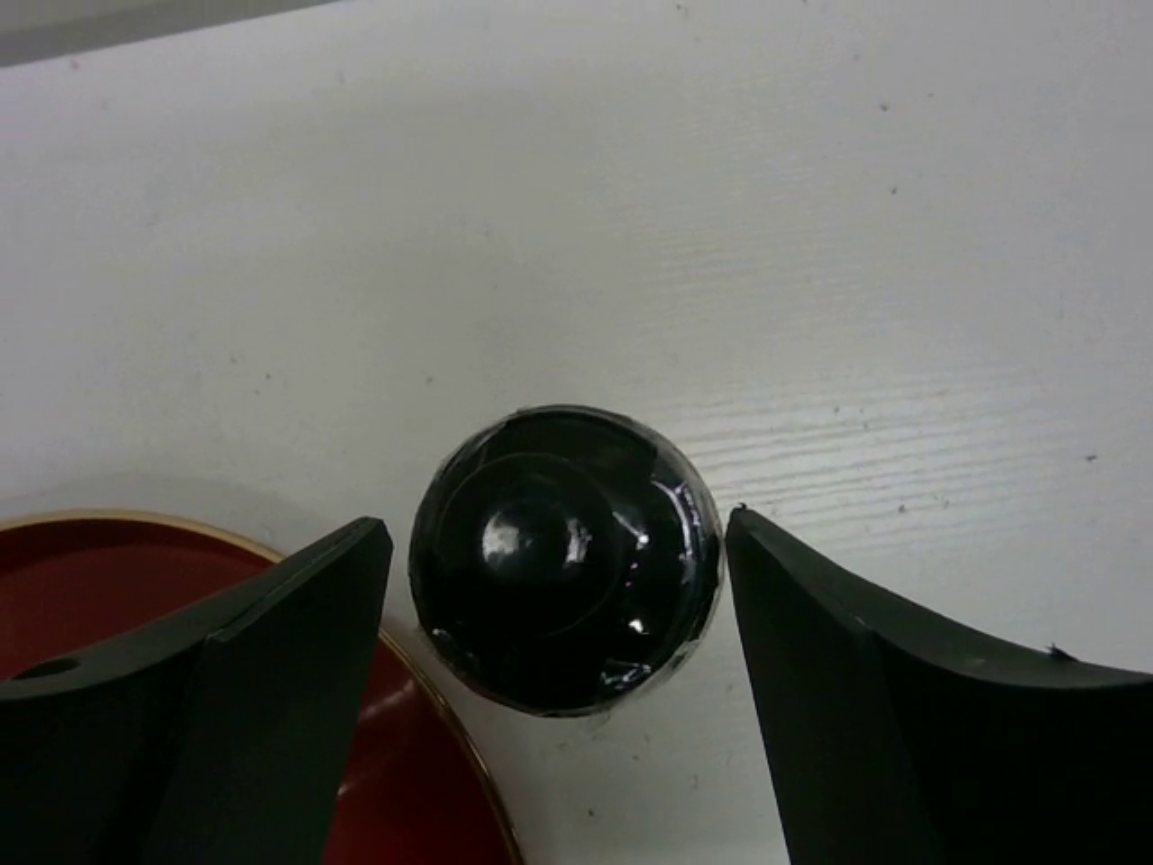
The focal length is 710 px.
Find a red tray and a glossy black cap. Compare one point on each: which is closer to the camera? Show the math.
Red tray: pixel (418, 802), depth ≈ 22.0 cm
Glossy black cap: pixel (566, 548), depth ≈ 11.4 cm
Depths: 11.4 < 22.0
Answer: glossy black cap
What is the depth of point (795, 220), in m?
0.247
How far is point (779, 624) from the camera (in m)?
0.086
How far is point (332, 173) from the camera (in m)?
0.268
